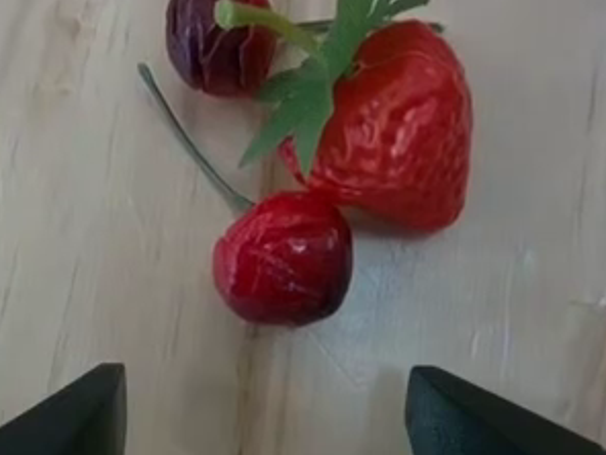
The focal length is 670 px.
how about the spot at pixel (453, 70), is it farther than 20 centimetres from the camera No.
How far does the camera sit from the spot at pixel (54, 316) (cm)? Around 11.5 centimetres.
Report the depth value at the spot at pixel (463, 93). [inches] Around 4.3 inches.
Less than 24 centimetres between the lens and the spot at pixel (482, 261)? Yes.
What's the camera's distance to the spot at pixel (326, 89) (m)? Around 0.104 metres.
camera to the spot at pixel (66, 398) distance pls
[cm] Around 8.5 centimetres.
